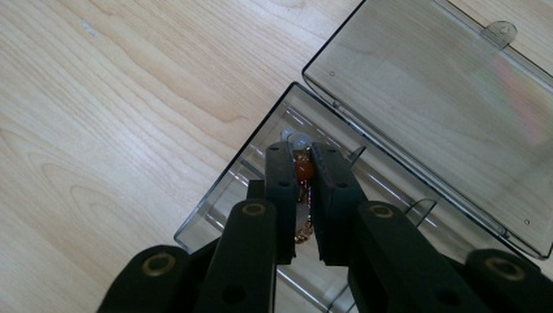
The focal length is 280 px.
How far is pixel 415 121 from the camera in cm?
21.0

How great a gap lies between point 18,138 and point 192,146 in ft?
0.469

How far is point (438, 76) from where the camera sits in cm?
21.0

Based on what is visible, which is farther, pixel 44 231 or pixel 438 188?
pixel 44 231

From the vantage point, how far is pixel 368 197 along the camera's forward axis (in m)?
0.210

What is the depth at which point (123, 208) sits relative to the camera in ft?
0.730

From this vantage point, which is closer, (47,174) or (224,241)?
(224,241)

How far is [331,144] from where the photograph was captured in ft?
0.694

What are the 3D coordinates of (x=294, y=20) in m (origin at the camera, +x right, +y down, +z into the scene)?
(0.014, -0.103, 0.215)

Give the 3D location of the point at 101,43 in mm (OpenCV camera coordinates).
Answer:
(-138, -89, 223)

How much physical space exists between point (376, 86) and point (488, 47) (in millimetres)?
87

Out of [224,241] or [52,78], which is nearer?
[224,241]

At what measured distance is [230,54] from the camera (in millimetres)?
217

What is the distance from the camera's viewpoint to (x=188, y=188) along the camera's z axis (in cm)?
22.0

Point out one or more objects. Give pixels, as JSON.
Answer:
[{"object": "short beaded string", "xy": [303, 171]}]

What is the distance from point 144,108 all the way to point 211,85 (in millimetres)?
57

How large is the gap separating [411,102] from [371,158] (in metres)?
0.052

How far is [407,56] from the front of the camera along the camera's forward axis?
211 millimetres
